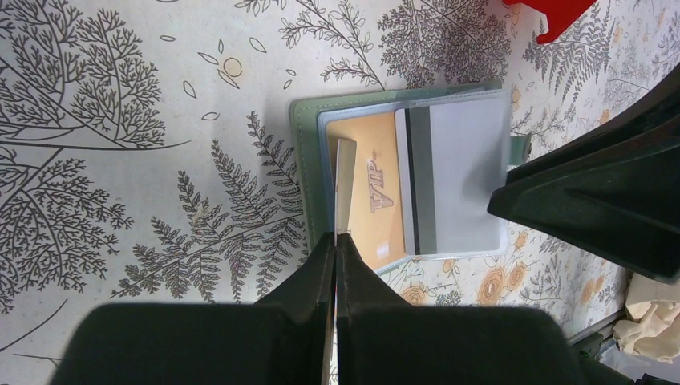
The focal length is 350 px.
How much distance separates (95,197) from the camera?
0.394 ft

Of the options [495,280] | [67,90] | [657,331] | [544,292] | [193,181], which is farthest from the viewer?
[657,331]

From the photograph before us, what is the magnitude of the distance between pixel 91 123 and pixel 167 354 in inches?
4.54

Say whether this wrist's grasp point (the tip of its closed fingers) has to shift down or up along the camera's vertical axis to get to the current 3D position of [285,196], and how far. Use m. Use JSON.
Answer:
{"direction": "up", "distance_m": 0.018}

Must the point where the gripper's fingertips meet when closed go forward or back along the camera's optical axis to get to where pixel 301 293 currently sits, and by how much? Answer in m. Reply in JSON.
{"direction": "back", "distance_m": 0.066}

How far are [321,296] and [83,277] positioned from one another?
0.323 feet

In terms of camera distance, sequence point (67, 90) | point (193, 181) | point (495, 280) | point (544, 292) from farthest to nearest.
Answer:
point (544, 292), point (495, 280), point (193, 181), point (67, 90)

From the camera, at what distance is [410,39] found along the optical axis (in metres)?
0.186

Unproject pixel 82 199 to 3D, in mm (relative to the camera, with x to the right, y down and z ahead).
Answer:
(-90, 1, 118)

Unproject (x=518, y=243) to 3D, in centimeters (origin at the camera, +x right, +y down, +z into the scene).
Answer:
(16.0, 4.3, 31.2)

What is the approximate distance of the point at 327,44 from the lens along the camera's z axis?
0.158 meters

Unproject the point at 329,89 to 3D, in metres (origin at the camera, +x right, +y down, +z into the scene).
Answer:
(-0.006, -0.051, 0.164)

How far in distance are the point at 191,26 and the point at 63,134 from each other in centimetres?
5.7

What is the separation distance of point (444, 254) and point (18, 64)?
0.204 metres

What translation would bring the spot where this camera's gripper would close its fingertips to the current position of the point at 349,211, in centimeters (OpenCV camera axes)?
(0.6, -1.1, 2.9)

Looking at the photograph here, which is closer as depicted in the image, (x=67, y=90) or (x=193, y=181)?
(x=67, y=90)

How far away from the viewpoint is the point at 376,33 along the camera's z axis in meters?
0.172

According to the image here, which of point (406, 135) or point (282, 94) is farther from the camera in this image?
point (406, 135)

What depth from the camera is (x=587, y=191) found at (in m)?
0.154

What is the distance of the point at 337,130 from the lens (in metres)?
0.168

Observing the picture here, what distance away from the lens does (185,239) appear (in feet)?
0.464

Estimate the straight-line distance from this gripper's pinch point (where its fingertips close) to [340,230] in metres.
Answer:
0.027

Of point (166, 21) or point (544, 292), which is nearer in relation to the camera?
point (166, 21)

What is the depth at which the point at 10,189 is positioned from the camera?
10.7 centimetres

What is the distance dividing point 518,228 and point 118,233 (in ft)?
0.983

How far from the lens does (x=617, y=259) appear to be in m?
0.155
